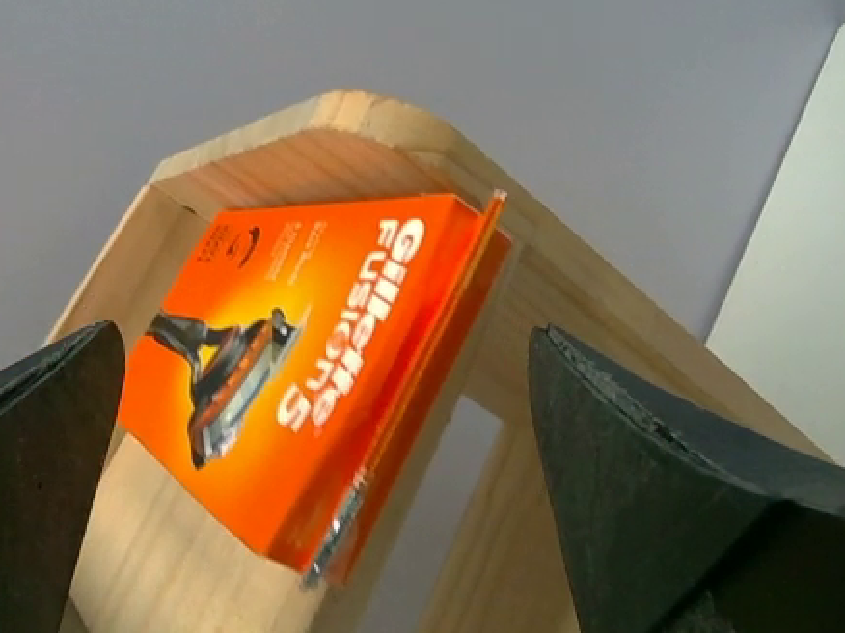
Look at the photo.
The approach depth from the fingertips to the orange pack is about 1.1 inches.
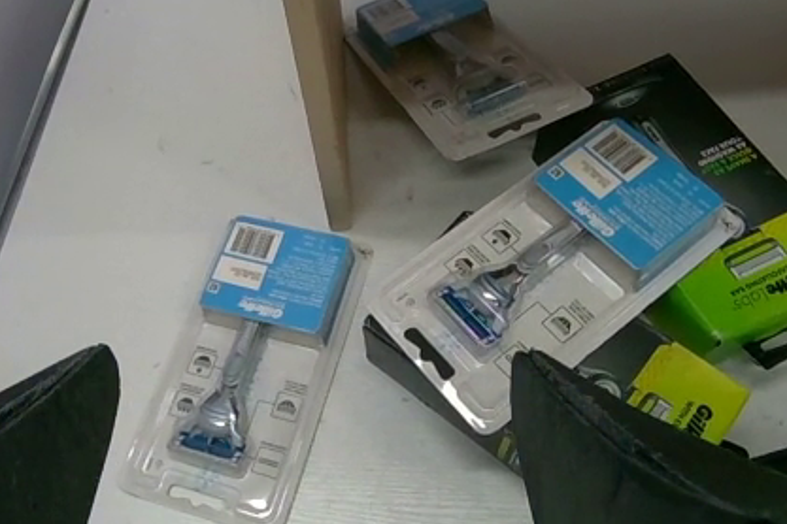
The approach depth from the fingertips to the black-and-lime Gillette box at pixel 763,287 is about 6.8 inches.
